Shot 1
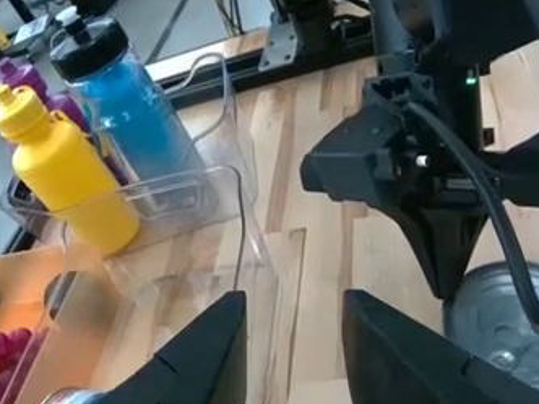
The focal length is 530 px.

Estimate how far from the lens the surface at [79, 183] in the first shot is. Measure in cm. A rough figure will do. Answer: 50 cm
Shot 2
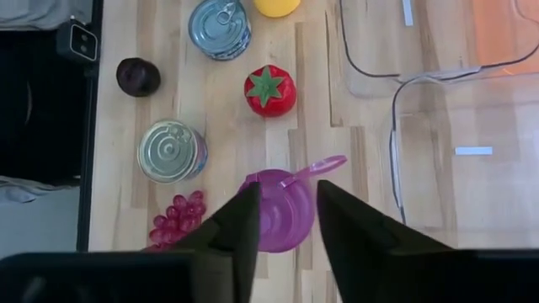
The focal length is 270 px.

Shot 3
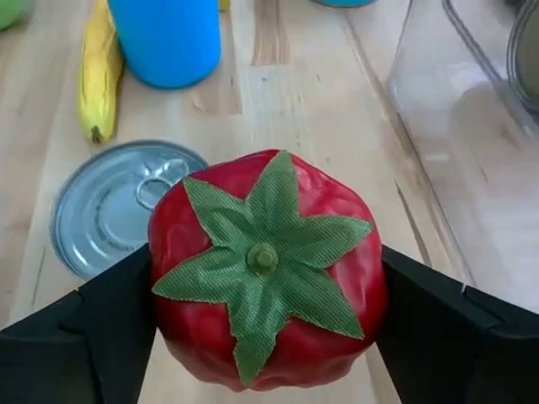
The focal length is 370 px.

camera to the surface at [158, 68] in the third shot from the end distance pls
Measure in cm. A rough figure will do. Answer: 88 cm
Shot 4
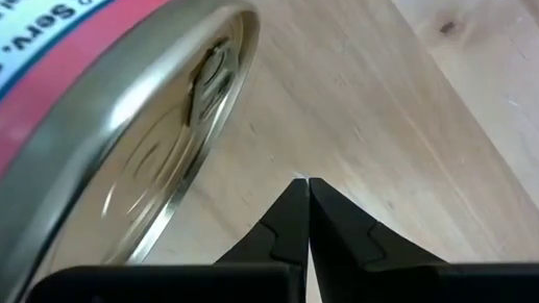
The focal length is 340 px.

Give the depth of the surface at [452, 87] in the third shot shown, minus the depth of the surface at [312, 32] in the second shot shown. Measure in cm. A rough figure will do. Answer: -11 cm
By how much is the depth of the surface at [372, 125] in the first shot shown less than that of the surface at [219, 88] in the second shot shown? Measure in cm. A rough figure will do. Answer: 12 cm
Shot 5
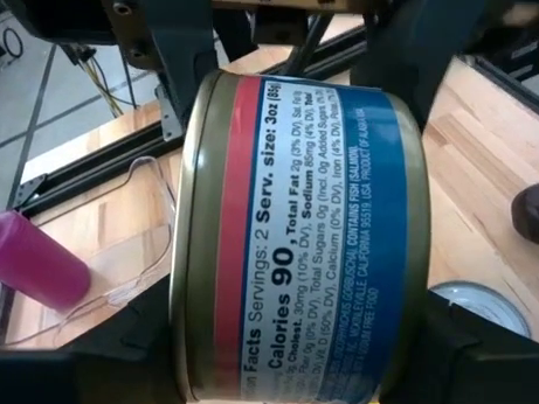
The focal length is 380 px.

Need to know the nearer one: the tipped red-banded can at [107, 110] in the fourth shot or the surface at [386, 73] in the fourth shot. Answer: the tipped red-banded can at [107, 110] in the fourth shot
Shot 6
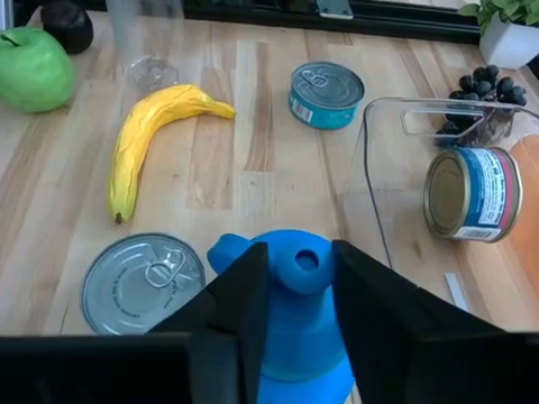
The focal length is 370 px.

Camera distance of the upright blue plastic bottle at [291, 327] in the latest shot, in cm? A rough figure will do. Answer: 10 cm
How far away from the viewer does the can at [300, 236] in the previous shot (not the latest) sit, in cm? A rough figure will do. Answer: 6 cm
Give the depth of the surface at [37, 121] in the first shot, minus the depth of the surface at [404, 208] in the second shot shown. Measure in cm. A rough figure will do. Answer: 14 cm
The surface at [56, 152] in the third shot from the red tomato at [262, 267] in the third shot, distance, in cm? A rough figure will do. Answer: 21 cm
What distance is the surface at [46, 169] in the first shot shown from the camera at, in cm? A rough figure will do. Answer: 48 cm
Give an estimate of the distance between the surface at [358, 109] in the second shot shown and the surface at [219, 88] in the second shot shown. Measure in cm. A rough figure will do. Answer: 20 cm
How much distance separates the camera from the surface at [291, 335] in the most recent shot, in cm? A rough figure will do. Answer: 10 cm
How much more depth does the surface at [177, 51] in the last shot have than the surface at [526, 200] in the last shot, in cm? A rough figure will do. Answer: 10 cm
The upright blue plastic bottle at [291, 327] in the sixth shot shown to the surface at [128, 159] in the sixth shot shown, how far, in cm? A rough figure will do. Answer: 27 cm
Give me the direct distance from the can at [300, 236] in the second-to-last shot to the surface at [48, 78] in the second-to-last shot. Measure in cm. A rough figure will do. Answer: 401 cm
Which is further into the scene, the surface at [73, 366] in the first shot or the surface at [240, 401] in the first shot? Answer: the surface at [73, 366] in the first shot
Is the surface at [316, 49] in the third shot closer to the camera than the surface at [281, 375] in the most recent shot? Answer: no
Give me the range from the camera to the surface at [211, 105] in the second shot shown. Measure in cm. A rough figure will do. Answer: 40 cm
